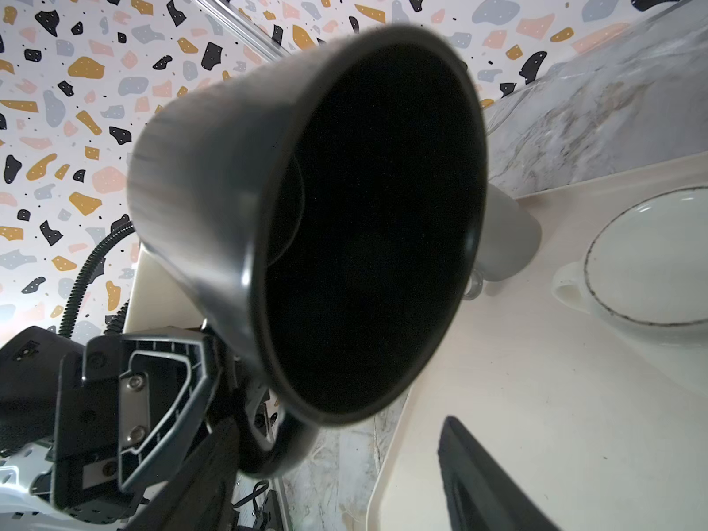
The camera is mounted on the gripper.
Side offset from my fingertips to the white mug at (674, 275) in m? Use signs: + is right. 0.154
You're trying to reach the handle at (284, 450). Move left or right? left
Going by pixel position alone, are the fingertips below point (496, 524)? no
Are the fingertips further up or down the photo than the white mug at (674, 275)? down
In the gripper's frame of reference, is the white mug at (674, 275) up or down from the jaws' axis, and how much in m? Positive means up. 0.022
